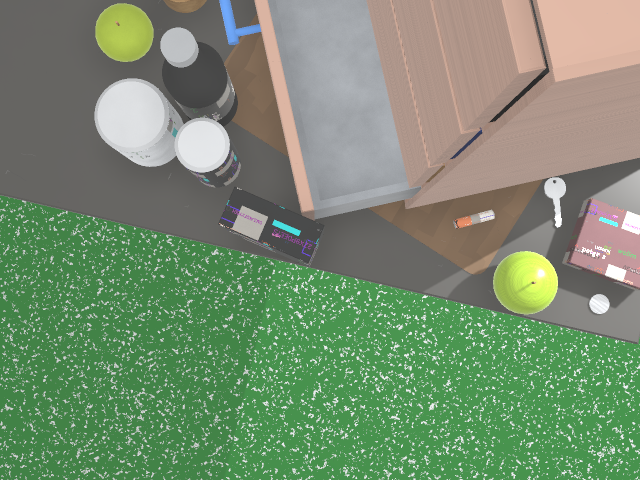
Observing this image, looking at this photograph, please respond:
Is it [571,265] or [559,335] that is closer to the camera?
[571,265]

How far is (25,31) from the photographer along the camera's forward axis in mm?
963

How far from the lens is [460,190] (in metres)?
0.85

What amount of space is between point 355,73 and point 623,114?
0.46 meters

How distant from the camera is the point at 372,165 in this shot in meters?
0.95

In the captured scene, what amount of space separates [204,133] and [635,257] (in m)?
0.47

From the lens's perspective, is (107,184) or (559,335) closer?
(107,184)

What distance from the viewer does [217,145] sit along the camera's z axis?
32.38 inches

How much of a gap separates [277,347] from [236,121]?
38.49 inches

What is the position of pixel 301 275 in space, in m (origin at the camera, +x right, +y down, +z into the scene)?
(-0.040, 0.077, 1.874)

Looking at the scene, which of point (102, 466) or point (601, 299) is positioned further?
point (102, 466)

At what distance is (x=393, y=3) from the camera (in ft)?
2.16

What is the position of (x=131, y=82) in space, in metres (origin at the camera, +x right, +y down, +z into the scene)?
(-0.186, -0.155, 0.850)

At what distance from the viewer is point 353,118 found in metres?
0.95

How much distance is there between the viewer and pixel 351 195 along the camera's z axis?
2.740 feet

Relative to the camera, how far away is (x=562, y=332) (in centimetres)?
187.1

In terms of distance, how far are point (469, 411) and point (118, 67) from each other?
1193mm
